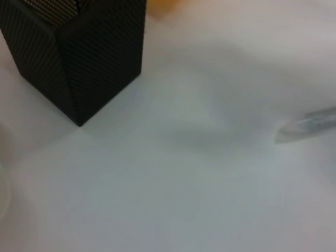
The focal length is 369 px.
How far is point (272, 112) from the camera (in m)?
0.300
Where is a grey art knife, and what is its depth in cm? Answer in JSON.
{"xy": [309, 124], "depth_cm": 29.4}
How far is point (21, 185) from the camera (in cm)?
26.8
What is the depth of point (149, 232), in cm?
25.8
